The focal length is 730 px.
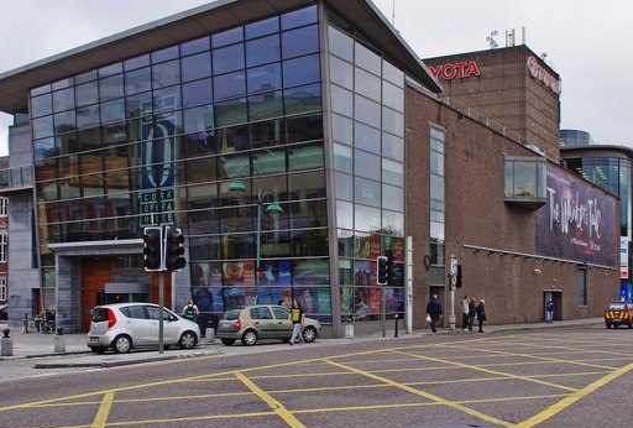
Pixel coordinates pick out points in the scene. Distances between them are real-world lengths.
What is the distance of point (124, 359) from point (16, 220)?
28.2 meters

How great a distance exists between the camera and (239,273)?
108 feet

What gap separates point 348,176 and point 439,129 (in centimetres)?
1074

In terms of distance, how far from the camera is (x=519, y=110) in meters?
64.2

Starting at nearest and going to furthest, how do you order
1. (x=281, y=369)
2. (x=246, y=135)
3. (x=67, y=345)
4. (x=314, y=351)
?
(x=281, y=369) → (x=314, y=351) → (x=67, y=345) → (x=246, y=135)

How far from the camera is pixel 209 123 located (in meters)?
33.7

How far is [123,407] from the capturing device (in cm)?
1082

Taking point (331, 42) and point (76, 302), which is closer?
point (331, 42)

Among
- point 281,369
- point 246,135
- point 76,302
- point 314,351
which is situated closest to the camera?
point 281,369

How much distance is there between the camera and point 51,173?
4029 cm

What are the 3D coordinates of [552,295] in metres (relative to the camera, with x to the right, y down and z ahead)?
(18.49, 6.36, 57.59)

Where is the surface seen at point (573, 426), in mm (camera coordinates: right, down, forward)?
(3277, 2709, 9342)

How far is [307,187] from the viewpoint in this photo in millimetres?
31101

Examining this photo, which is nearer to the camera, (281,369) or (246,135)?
(281,369)

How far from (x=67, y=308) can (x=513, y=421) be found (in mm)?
32833

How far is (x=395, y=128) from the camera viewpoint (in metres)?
35.6

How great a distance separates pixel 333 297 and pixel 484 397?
18.8 m

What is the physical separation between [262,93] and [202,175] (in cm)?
508

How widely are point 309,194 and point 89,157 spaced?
14.1 m

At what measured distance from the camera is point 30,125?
136 feet

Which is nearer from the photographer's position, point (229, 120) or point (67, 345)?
point (67, 345)

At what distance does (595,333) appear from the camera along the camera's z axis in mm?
34650

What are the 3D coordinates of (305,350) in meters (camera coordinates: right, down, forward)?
(-0.32, 4.14, 22.11)
